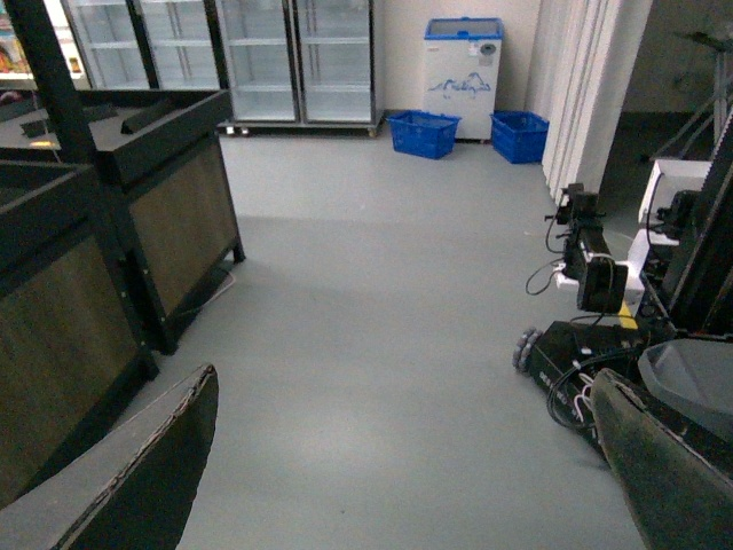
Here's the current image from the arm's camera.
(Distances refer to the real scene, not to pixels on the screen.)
- Could you work out the distance between the point at (93, 487) and the point at (41, 273)? Round it. Don't use digits.
- One hundred eleven centimetres.
- Which has the larger depth value, the point at (41, 273) or the point at (691, 527)?
- The point at (41, 273).
- What's the camera's distance to the point at (167, 468)? Round it. Don't use digits.
- Eight centimetres.
- What's the depth to the point at (707, 509)? Round it. Don't use digits.
- Seven centimetres.
- What depth would a depth sensor at the camera report for the point at (93, 487)? Round it. Don't use digits.
- Six centimetres.
